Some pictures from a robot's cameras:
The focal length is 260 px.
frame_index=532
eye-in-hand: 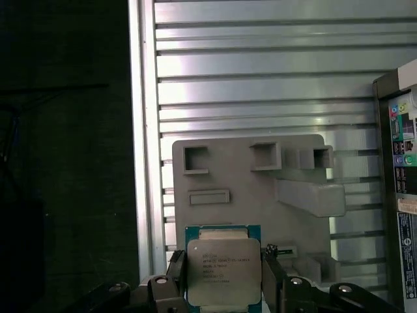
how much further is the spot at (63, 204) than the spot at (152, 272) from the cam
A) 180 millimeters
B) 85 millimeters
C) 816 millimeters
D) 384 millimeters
C

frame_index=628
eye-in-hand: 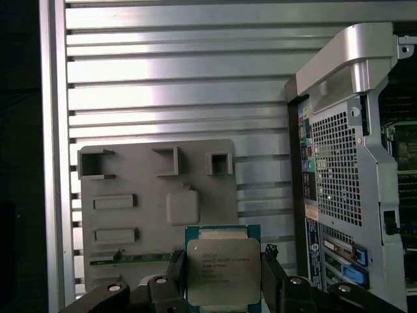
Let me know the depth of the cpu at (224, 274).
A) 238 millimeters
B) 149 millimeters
B

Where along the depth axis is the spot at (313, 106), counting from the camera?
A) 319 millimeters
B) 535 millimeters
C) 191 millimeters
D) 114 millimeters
A

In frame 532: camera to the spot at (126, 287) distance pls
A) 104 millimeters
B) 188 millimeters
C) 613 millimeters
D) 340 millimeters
A

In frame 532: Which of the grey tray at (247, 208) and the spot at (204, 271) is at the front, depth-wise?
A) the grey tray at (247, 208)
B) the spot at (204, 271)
B

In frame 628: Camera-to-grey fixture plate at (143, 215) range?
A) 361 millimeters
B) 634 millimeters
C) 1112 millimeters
A

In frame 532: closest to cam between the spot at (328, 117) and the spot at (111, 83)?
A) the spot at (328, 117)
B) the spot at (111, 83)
A

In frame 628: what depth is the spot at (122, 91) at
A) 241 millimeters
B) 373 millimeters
B

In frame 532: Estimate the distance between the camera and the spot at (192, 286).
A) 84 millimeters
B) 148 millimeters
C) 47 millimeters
B

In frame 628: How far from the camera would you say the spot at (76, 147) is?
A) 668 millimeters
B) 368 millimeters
B

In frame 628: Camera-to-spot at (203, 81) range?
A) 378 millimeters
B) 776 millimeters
A

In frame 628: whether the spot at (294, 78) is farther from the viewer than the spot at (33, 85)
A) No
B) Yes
A

